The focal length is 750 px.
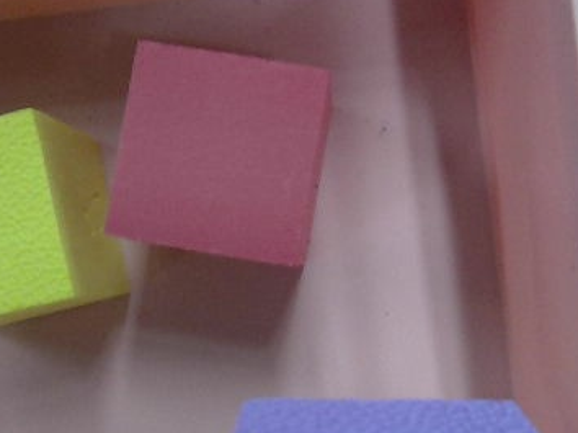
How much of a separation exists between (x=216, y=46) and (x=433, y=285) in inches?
4.95

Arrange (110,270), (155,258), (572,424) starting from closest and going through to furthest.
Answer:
(572,424) → (110,270) → (155,258)

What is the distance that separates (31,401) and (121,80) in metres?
0.130

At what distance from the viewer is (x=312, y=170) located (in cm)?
23.3

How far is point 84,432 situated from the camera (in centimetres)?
29.4

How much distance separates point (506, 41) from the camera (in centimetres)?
24.9

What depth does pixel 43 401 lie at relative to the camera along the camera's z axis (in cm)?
29.6

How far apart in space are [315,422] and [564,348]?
0.451ft

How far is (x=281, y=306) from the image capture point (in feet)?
0.955

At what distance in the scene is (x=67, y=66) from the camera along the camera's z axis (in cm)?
30.2

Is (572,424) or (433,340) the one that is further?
(433,340)

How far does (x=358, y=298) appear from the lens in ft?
0.949

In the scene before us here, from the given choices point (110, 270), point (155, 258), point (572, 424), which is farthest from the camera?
point (155, 258)

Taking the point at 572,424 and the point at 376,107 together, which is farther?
the point at 376,107

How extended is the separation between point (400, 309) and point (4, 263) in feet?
0.467

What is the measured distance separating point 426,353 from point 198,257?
0.095 metres

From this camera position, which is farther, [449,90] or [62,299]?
[449,90]

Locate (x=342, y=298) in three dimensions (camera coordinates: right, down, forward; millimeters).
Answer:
(20, 31, 290)

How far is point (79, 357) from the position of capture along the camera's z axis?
0.971 ft

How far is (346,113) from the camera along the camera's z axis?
293 millimetres

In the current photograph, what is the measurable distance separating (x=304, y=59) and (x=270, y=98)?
0.067 meters

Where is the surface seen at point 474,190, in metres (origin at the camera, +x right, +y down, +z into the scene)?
(0.071, -0.010, 0.288)

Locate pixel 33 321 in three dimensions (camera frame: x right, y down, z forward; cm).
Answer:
(-9.9, 4.1, 29.8)
